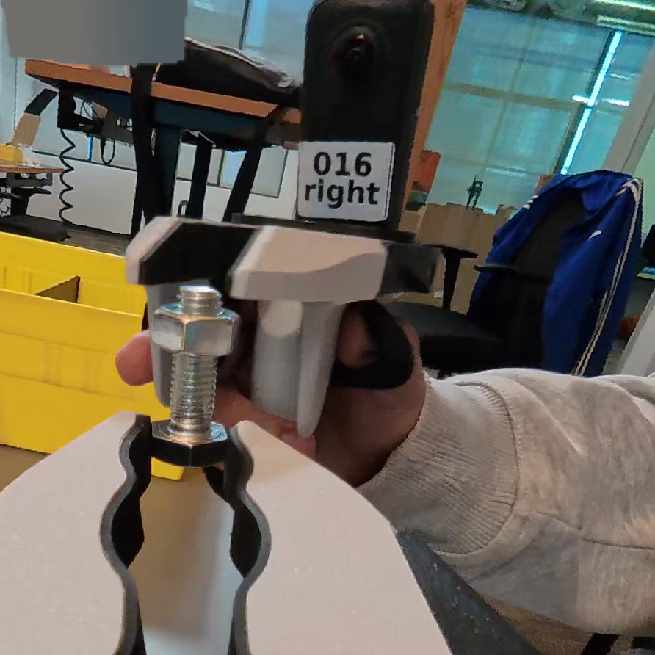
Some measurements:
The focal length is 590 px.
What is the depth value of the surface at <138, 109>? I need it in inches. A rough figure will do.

62 inches

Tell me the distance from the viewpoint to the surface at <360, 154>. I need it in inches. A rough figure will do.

11 inches

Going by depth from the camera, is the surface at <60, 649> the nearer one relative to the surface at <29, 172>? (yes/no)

Yes

